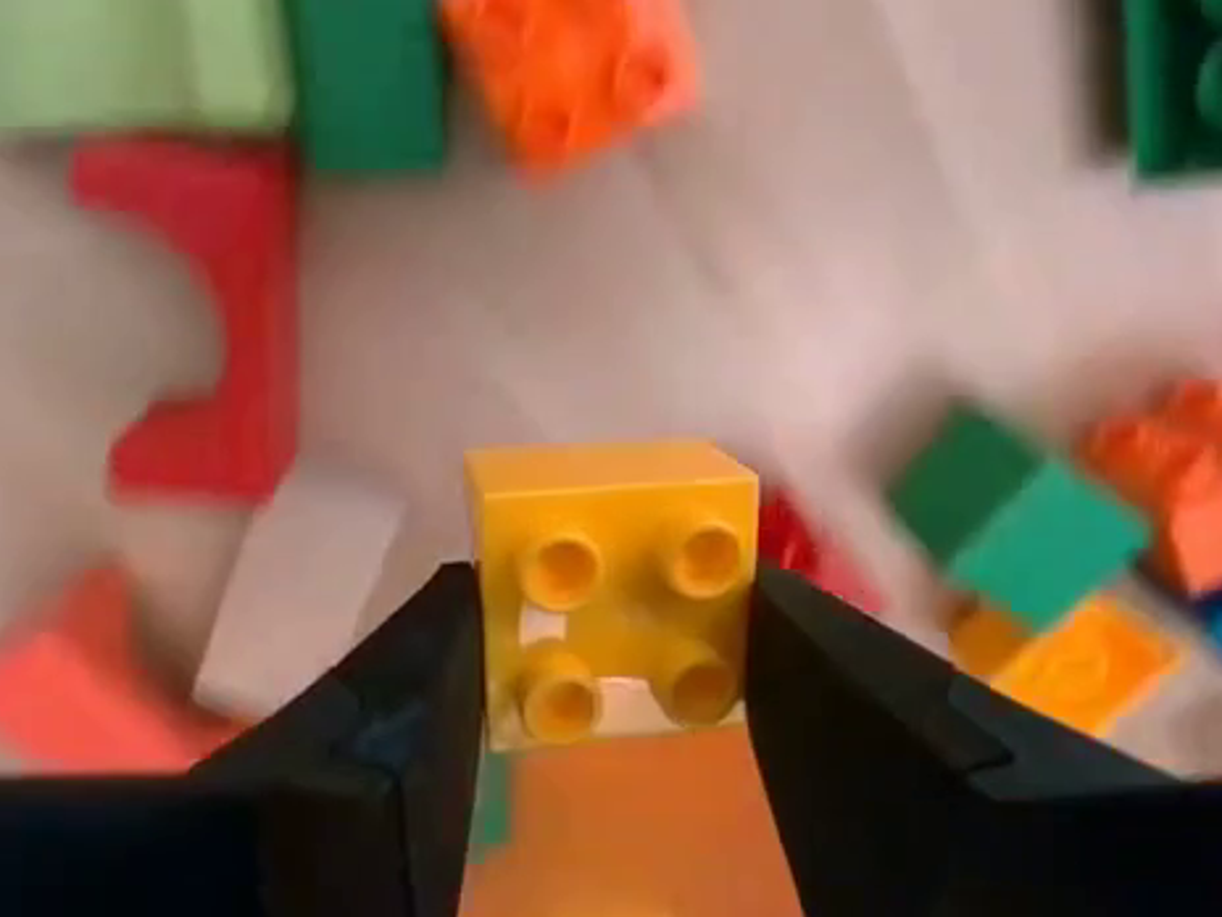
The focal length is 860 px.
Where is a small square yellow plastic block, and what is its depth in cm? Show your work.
Location: (612, 523)
Endpoints: (483, 600), (750, 577)
Span in the image = √((750 - 483)² + (600 - 577)²) = 268 px
True span ≈ 3.0 cm
Distance from the camera = focal length · true span / span in the image = 860 · 3.0 / 268 = 9.6 cm
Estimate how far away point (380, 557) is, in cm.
18.2
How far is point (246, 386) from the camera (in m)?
0.148
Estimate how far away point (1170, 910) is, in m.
0.042
